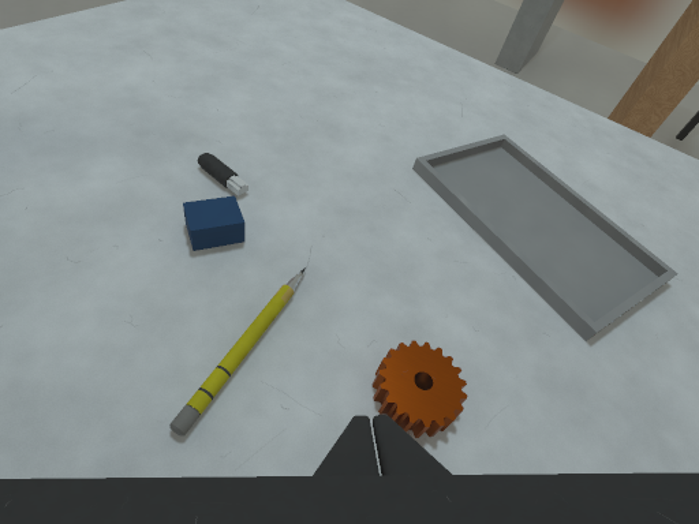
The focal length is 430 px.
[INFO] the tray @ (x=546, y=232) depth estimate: 41.4 centimetres
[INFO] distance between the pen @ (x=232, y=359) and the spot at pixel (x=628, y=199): 46.6 centimetres
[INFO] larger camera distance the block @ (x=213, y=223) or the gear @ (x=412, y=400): the block
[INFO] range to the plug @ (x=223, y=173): 36.5 centimetres
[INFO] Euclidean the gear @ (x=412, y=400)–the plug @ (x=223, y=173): 24.1 centimetres
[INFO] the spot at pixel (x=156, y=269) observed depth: 30.6 centimetres
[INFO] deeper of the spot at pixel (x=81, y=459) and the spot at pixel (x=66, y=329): the spot at pixel (x=66, y=329)
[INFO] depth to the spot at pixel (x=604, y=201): 47.4 centimetres
